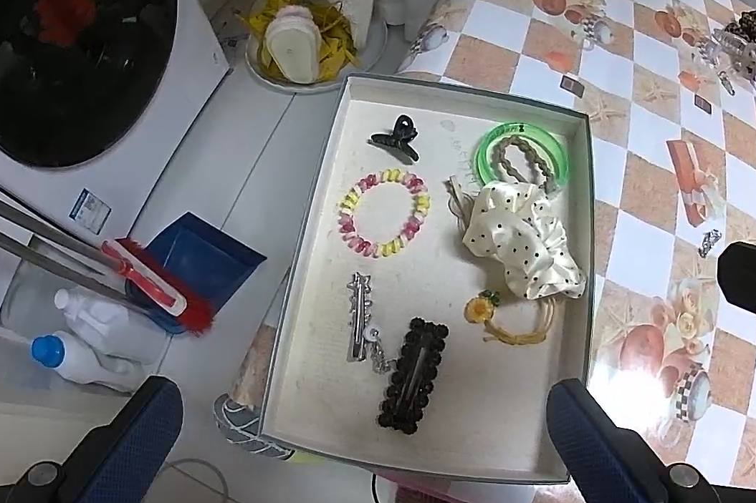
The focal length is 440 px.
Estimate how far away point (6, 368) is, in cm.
53.8
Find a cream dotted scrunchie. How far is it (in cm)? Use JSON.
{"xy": [524, 242], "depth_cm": 27.4}
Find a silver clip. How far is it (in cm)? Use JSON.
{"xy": [360, 320], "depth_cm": 31.5}
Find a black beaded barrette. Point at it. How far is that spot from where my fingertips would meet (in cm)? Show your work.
Where the fingertips would meet: pixel (363, 369), depth: about 13.1 cm
Black beaded barrette: pixel (413, 374), depth: about 29.8 cm
Forward = object depth - fingertip depth = 29.8 - 13.1 = 16.7 cm
Right of the fingertips: about 3.5 cm
Down from the fingertips: about 4.9 cm
Distance = sqrt(forward^2 + right^2 + down^2) = sqrt(16.7^2 + 3.5^2 + 4.9^2) = 17.8 cm
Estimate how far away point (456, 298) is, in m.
0.32
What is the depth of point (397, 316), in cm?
31.8
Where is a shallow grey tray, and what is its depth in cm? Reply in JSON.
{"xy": [474, 431], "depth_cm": 29.0}
